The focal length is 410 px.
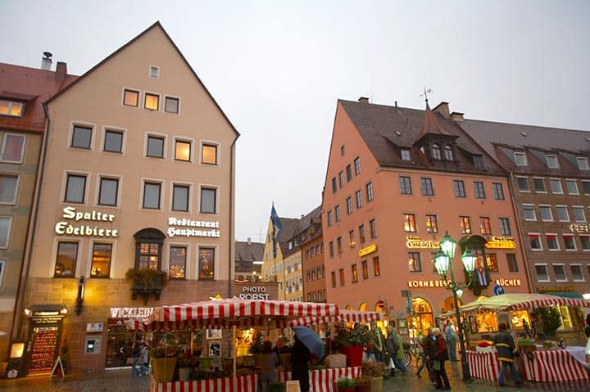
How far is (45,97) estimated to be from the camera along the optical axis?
29109mm

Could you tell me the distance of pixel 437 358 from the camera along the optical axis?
13.1 m

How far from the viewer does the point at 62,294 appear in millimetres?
22516

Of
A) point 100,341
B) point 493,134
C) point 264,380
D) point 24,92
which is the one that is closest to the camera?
point 264,380

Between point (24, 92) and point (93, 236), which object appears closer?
point (93, 236)

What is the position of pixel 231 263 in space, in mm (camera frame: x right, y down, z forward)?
(-4132, 4426, 26984)

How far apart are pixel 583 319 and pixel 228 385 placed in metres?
37.1

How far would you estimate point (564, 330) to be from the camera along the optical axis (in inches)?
1419

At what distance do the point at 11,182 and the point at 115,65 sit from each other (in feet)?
32.4

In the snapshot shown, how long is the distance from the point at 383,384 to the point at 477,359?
3526mm

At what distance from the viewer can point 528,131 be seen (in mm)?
49406

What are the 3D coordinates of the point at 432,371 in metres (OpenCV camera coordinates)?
(4.61, 5.91, 13.91)

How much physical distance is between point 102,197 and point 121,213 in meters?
1.53

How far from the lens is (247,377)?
37.6ft

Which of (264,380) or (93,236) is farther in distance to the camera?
(93,236)

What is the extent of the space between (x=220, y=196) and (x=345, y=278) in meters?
19.5

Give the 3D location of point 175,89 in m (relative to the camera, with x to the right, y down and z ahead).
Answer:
(-8.36, -7.47, 29.09)

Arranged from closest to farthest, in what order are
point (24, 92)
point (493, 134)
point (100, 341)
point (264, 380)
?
point (264, 380)
point (100, 341)
point (24, 92)
point (493, 134)

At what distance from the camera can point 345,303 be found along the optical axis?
41.8m

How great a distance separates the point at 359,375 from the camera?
12.3 m

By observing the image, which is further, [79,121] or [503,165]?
[503,165]

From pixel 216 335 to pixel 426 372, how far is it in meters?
12.8

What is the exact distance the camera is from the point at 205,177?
1093 inches
